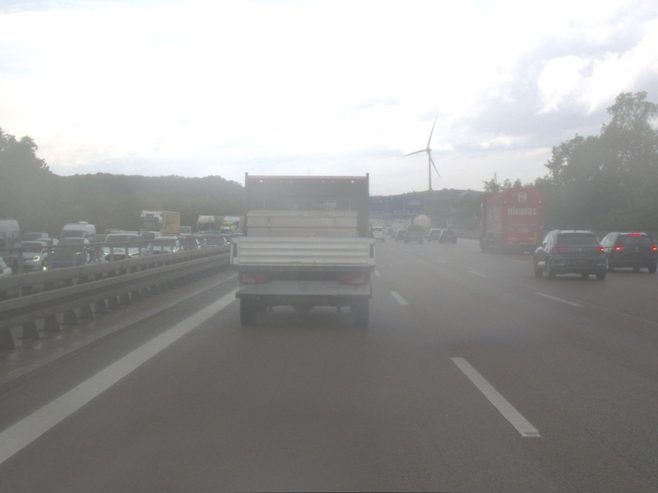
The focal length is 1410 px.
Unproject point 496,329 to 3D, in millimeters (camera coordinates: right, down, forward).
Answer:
(2537, 1252, 21391)

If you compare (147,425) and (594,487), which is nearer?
(594,487)

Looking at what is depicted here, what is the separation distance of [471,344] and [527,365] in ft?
9.71

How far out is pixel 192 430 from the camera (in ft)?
34.5

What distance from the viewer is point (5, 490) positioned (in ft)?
26.9

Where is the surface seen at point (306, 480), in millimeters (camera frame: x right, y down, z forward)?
(-138, 1405, 8524)

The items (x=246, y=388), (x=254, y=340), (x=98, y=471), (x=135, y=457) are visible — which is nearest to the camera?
(x=98, y=471)

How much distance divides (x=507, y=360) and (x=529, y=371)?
47.3 inches

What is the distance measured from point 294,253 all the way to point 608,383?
227 inches

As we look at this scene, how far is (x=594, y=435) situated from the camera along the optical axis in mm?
10538

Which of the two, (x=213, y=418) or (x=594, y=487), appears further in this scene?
(x=213, y=418)

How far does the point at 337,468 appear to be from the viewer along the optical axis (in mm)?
8976

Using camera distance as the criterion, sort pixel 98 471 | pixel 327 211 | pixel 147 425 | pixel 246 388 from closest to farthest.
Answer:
pixel 98 471 → pixel 147 425 → pixel 246 388 → pixel 327 211

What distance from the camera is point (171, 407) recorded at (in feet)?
39.2

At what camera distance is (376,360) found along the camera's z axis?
52.9ft

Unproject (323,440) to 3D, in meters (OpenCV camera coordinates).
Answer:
(-0.04, 1.38, 10.11)

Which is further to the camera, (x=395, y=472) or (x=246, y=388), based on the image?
(x=246, y=388)

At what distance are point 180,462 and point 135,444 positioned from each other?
2.78ft

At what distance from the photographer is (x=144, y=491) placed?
8167mm

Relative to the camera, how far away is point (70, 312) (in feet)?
59.0

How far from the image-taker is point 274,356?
16.7 metres

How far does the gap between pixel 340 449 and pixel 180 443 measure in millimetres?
1154

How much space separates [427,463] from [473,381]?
496 centimetres
